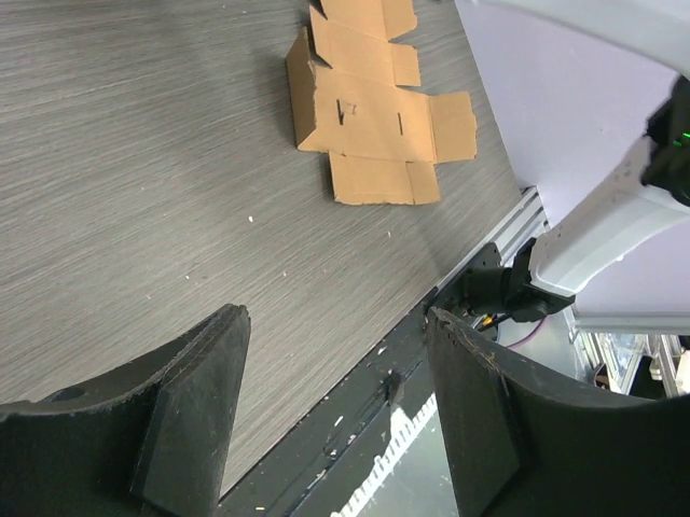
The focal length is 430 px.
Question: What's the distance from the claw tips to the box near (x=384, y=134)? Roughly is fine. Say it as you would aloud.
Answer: Forty-two centimetres.

